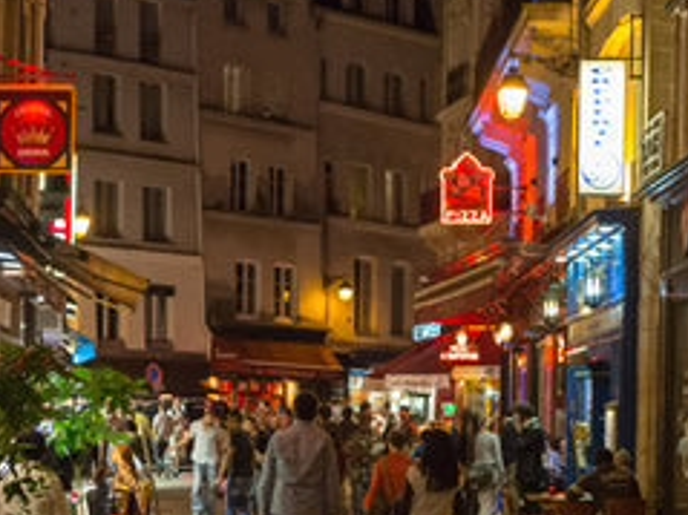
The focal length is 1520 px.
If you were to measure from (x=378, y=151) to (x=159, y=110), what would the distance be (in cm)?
1000

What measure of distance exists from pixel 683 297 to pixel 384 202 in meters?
36.4

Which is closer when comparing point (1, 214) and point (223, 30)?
point (1, 214)

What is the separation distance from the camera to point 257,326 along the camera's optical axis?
48.2 meters

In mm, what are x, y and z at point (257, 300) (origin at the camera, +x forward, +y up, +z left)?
(48493, -1368, 2743)

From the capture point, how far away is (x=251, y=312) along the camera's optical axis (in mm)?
48413

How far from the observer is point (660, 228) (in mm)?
18022

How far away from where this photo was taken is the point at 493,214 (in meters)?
29.2

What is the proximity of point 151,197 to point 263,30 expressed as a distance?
726 centimetres

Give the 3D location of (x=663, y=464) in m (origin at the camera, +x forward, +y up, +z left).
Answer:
(17.31, -2.32, -3.55)

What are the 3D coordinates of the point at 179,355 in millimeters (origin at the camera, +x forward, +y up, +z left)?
(45589, -2929, 4923)

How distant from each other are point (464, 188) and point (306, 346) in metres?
22.0

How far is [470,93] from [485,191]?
8.63 meters

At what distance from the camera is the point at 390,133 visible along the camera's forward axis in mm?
53588

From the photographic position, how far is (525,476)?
19.1 m

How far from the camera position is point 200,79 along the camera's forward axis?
47.1 meters

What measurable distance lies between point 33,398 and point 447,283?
23.4 m

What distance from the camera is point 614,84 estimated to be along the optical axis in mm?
19742

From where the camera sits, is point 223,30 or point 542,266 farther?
point 223,30

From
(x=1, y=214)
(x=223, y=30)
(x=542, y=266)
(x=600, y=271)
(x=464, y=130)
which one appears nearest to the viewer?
(x=1, y=214)

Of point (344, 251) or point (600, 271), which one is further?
point (344, 251)

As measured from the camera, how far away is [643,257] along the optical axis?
19003mm

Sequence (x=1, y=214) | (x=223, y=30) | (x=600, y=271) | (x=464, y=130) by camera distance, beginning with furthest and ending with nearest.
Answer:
(x=223, y=30) > (x=464, y=130) > (x=600, y=271) > (x=1, y=214)
